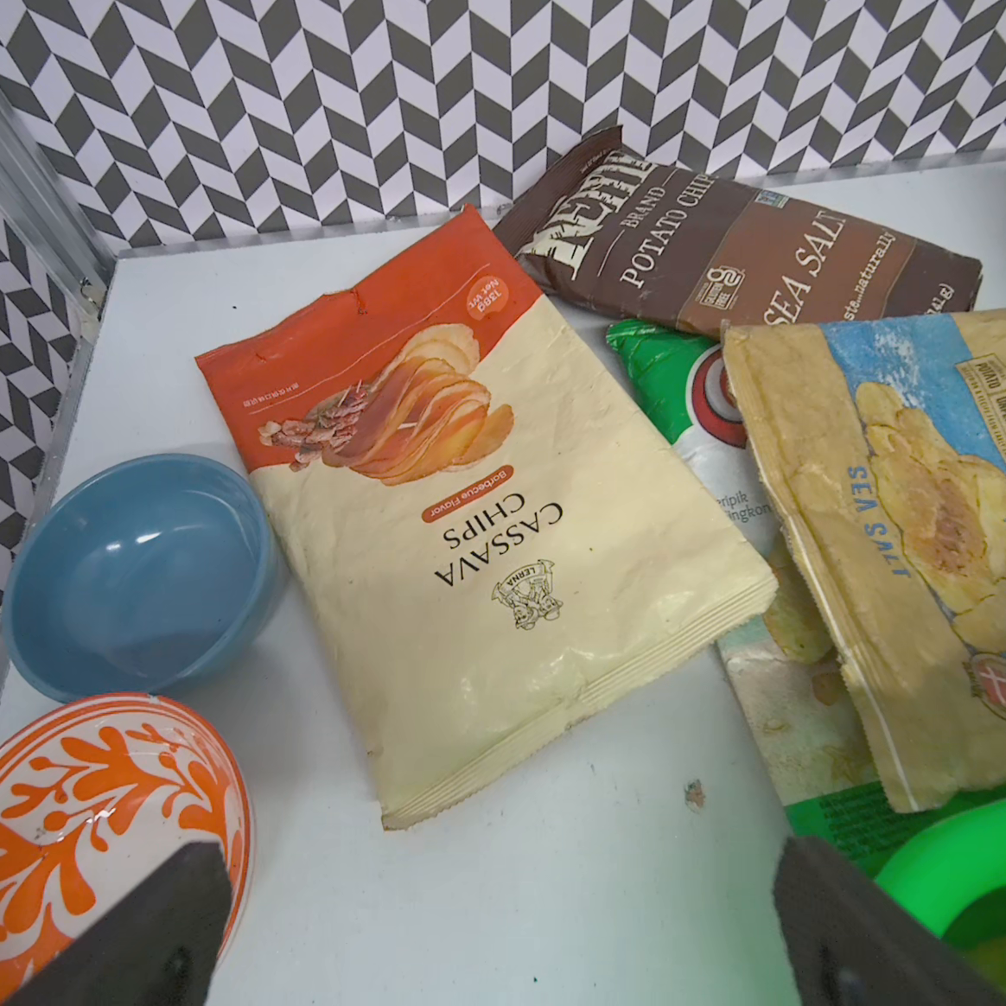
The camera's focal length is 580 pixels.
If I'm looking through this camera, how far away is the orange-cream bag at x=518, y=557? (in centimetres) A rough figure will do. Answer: ~26 cm
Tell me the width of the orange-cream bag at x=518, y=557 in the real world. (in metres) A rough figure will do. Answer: ~0.17 m
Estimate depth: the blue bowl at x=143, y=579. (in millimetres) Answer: ~301 mm
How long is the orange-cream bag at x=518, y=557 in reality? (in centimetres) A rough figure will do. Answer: ~25 cm
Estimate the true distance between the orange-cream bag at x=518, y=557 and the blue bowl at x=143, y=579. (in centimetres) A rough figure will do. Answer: ~20 cm
